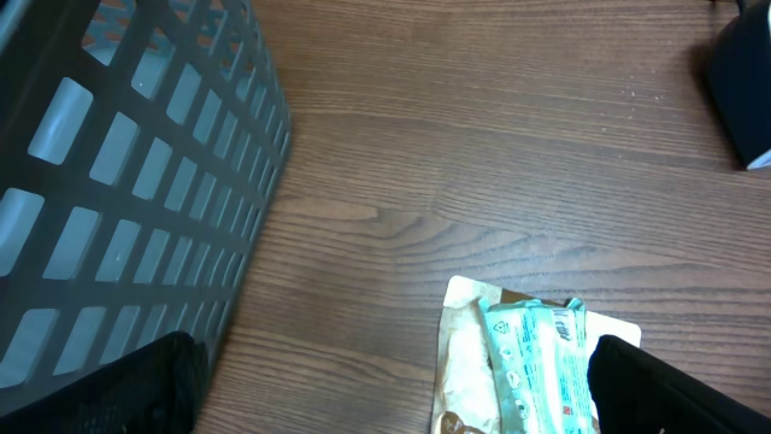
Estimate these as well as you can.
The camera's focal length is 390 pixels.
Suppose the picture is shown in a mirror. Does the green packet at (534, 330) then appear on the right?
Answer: No.
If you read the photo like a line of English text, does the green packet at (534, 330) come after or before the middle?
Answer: After.
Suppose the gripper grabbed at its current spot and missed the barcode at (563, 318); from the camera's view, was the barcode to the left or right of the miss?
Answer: Right.
